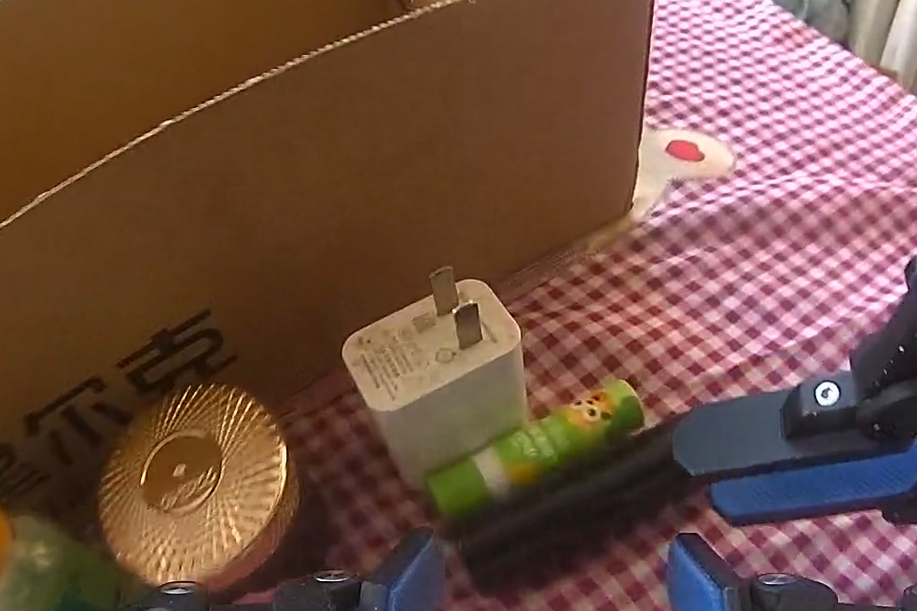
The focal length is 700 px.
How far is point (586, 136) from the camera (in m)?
0.207
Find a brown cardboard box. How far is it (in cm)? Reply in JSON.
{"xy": [218, 143], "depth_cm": 13.5}
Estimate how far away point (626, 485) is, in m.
0.175
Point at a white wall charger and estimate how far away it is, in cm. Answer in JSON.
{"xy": [437, 370], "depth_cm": 16.2}
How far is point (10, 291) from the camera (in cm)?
12.3
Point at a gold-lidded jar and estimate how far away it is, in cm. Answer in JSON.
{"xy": [198, 497], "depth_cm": 14.7}
